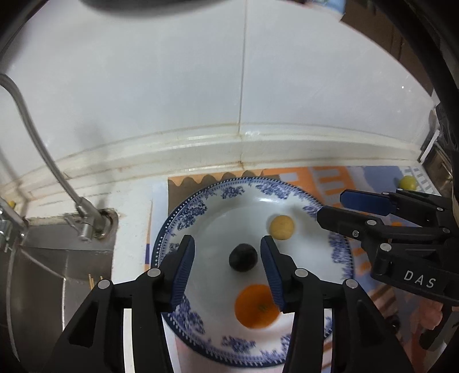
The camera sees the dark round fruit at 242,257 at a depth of 0.154 m.
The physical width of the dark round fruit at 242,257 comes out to 0.028 m.
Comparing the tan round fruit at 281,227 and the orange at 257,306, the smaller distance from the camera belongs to the orange.
